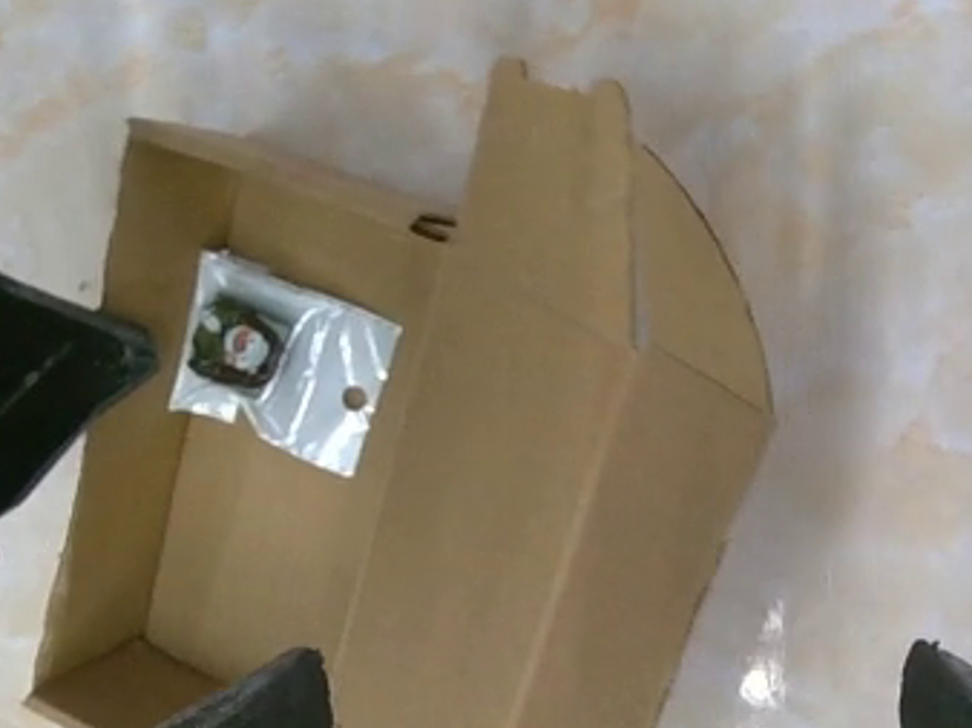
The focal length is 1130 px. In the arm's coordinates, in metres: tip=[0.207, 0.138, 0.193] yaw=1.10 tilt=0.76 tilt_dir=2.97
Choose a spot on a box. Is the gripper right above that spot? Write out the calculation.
Box: pixel (496, 591)
Spot straight below the gripper: (799, 491)
Gap right in the picture ≈ -0.051 m
Gap up in the picture ≈ -0.012 m
Picture right, in the arm's axes = (cos(yaw), sin(yaw)) = (cos(1.10), sin(1.10)) = (0.454, 0.891)
Picture up, in the arm's axes = (-sin(yaw), cos(yaw)) = (-0.891, 0.454)
Move = gap right * picture right + gap up * picture up = -0.051 * (0.454, 0.891) + (-0.012) * (-0.891, 0.454) = (-0.012, -0.051) m
Target = tip + move = (0.207, 0.138) + (-0.012, -0.051) = (0.195, 0.087) m
Distance to move = sqrt((-0.012)^2 + (-0.051)^2) = 0.052 m
Lined up (within 0.02 m)? 0.052 >= 0.02, so no
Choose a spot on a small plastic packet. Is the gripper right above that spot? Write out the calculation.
Small plastic packet: pixel (280, 355)
Spot straight below the gripper: (799, 491)
Gap right in the picture ≈ -0.161 m
Gap up in the picture ≈ 0.037 m
Picture right, in the arm's axes = (cos(yaw), sin(yaw)) = (cos(1.10), sin(1.10)) = (0.454, 0.891)
Picture up, in the arm's axes = (-sin(yaw), cos(yaw)) = (-0.891, 0.454)
Move = gap right * picture right + gap up * picture up = -0.161 * (0.454, 0.891) + 0.037 * (-0.891, 0.454) = (-0.106, -0.127) m
Target = tip + move = (0.207, 0.138) + (-0.106, -0.127) = (0.101, 0.011) m
Distance to move = sqrt((-0.106)^2 + (-0.127)^2) = 0.165 m
Lined up (within 0.02 m)? 0.165 >= 0.02, so no
